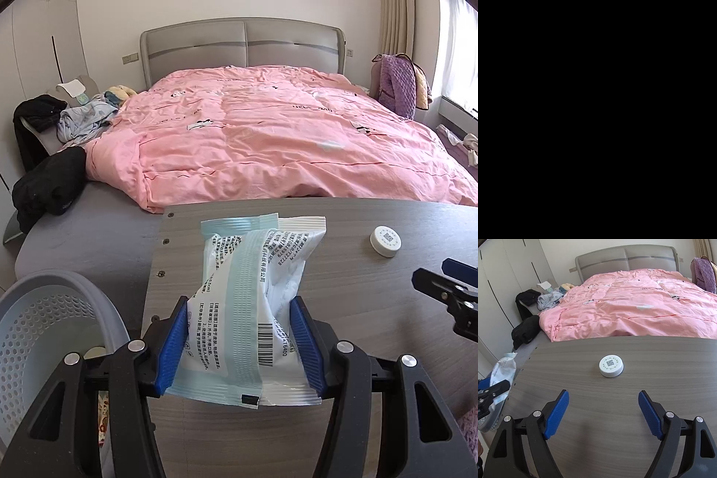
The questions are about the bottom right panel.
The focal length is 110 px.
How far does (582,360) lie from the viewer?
22.0 centimetres

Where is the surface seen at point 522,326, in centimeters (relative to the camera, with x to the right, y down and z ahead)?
(-54.5, -23.8, 66.6)

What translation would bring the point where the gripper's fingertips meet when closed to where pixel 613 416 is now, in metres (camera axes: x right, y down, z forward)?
(0.011, 0.037, 0.007)

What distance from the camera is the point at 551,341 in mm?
561

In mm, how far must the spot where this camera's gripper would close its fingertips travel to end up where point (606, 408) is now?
34

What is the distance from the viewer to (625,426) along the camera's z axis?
0.396 feet

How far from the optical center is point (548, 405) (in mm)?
86

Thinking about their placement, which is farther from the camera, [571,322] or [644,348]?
[571,322]

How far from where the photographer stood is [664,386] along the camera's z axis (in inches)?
5.49

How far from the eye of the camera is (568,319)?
0.626 metres

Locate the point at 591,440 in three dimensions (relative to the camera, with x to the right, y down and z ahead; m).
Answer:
(-0.009, 0.107, 0.119)

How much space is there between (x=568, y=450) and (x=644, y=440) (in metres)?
0.104

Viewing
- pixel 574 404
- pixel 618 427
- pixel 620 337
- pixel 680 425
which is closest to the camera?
pixel 680 425

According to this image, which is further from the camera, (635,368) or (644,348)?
(644,348)

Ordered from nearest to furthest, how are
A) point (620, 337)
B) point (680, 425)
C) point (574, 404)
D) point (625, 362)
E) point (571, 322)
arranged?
point (680, 425) → point (574, 404) → point (625, 362) → point (620, 337) → point (571, 322)

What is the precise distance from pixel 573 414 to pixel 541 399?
78mm

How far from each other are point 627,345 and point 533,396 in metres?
0.215

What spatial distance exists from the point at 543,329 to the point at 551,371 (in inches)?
19.15

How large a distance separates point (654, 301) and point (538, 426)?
0.644m

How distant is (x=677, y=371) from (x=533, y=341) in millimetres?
801

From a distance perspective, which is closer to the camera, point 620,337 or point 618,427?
point 618,427

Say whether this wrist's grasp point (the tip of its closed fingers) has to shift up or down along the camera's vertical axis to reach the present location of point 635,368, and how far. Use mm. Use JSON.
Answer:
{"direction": "up", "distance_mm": 24}

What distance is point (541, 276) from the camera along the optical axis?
161.9 centimetres

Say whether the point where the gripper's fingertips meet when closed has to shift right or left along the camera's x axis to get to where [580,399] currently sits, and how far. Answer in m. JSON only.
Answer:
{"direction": "left", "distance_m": 0.034}

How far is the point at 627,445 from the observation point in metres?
0.103

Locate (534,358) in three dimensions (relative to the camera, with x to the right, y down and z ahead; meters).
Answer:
(-0.178, -0.001, 0.285)

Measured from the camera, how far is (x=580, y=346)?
0.253m
